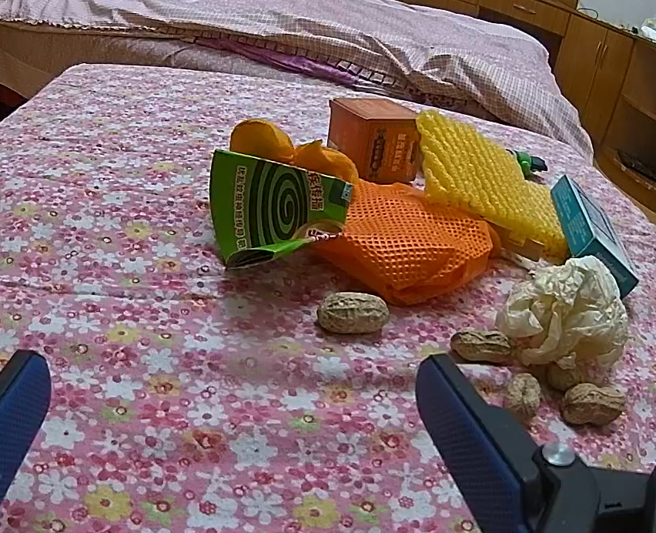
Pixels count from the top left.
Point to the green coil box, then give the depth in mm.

[273, 206], 208 millimeters

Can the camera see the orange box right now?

yes

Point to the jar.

jar not visible

